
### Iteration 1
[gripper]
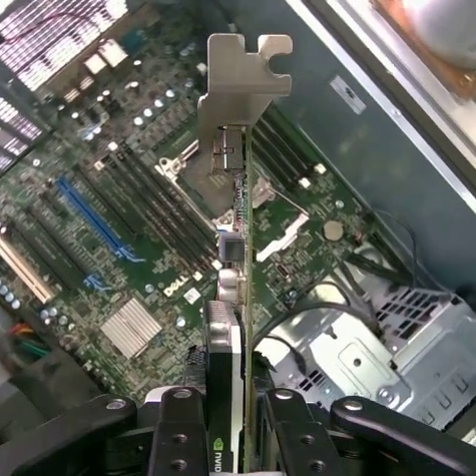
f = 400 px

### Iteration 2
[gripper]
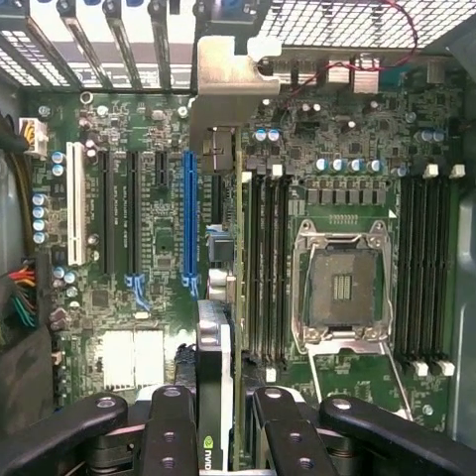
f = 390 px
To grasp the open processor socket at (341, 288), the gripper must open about eight centimetres.
